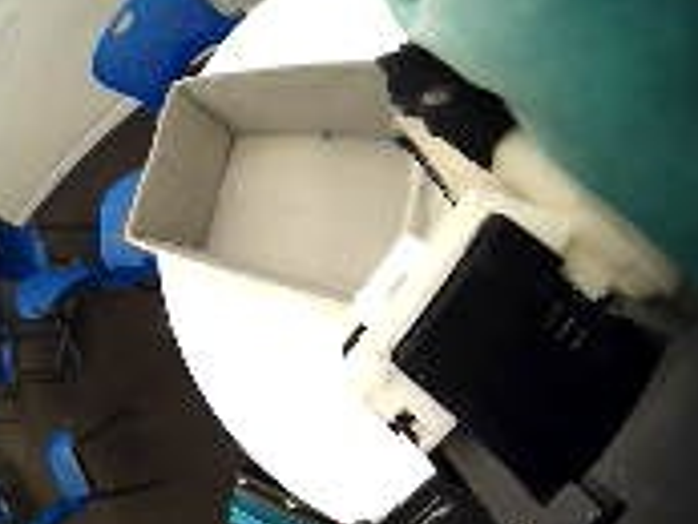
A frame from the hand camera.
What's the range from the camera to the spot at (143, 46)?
71.6 centimeters
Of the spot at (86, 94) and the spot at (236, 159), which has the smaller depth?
The spot at (236, 159)
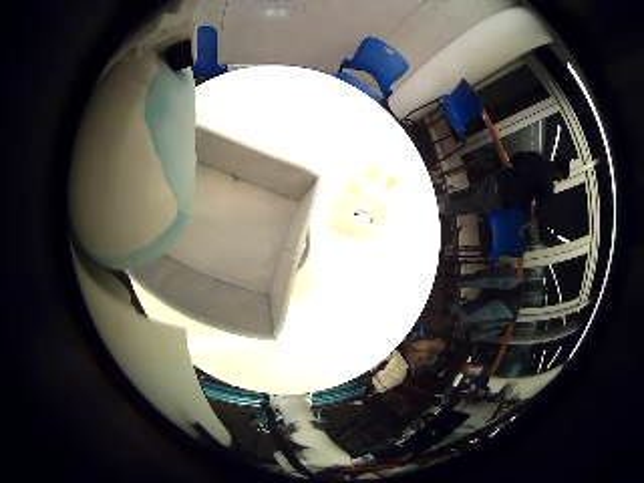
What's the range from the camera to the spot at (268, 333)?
13.6 centimeters
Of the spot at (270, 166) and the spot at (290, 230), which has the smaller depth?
The spot at (270, 166)
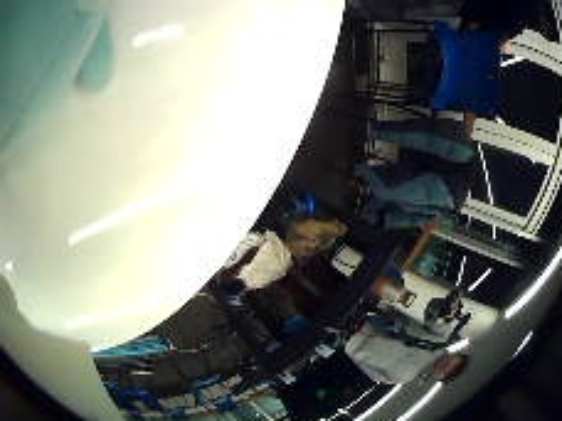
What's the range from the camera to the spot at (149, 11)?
3.6 centimeters
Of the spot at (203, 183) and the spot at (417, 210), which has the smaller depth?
The spot at (203, 183)
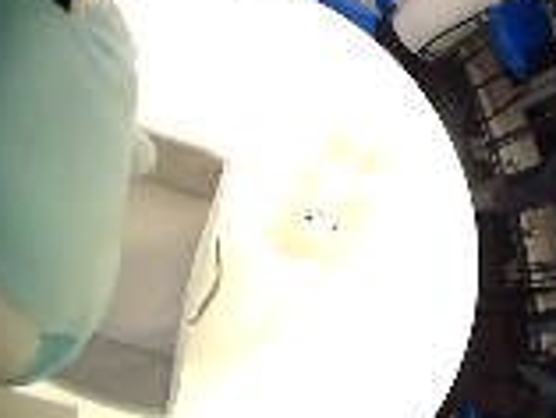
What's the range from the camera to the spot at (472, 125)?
187.0 centimeters
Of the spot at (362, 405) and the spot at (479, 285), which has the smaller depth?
The spot at (362, 405)
